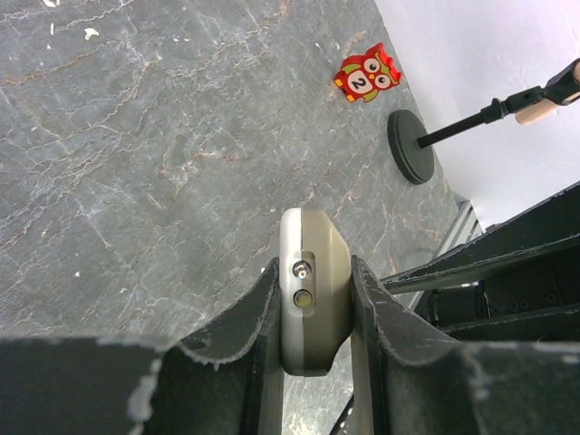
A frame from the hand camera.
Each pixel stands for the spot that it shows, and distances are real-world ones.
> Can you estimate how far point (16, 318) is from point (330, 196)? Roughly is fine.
Around 28 cm.
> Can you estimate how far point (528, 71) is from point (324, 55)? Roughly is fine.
Around 36 cm.
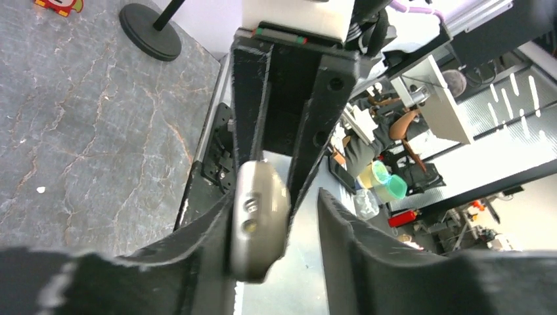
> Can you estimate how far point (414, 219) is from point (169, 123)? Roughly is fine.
Around 431 cm.
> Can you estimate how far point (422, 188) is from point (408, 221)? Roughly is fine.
Around 53 cm.
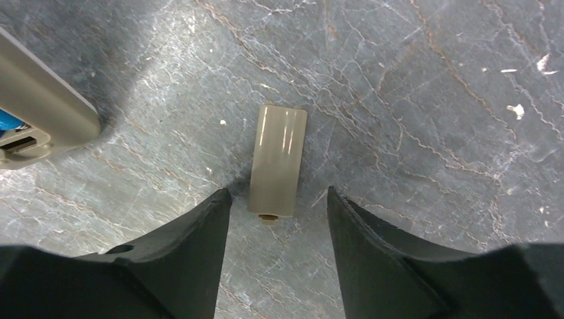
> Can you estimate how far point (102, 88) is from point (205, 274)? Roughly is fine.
Around 10 cm.
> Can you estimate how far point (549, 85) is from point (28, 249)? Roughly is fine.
Around 21 cm.
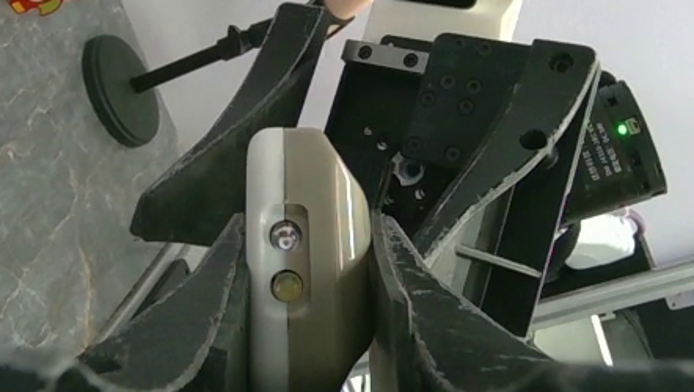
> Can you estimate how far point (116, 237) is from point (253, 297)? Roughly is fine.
Around 52 cm.
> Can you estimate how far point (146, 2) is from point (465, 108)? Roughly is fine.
Around 64 cm.
